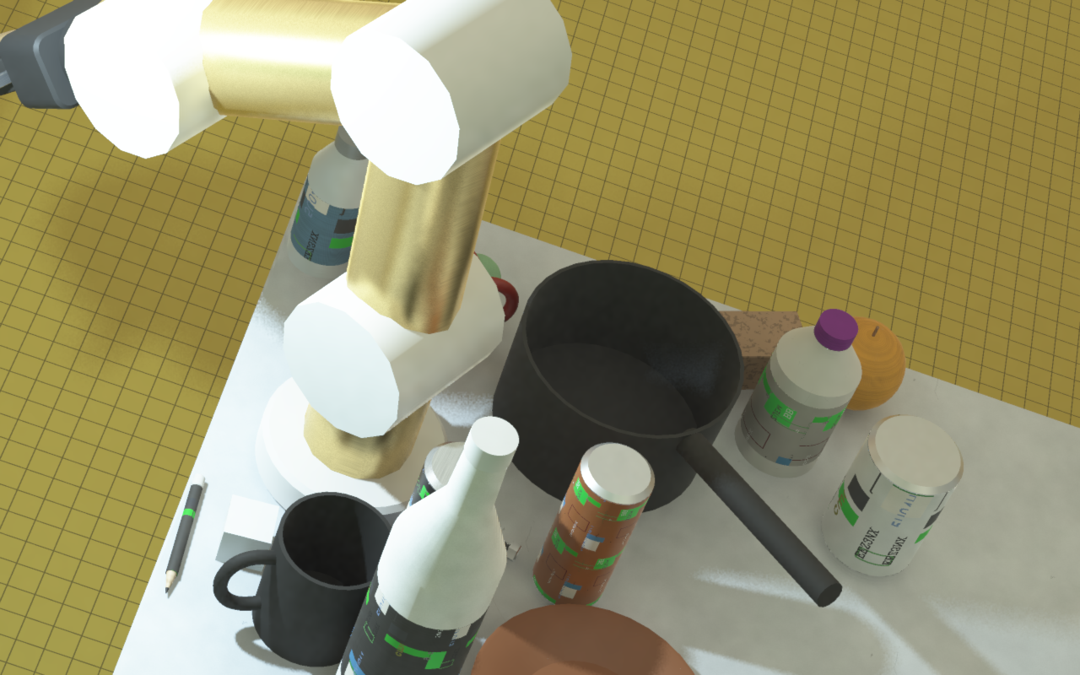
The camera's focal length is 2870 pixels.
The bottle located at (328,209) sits 2.13m from the camera.
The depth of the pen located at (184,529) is 1.99m.
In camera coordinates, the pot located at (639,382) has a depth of 2.20m.
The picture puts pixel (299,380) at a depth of 1.97m.
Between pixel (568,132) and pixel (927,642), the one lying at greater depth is pixel (568,132).
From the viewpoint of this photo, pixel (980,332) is 3.23m away.
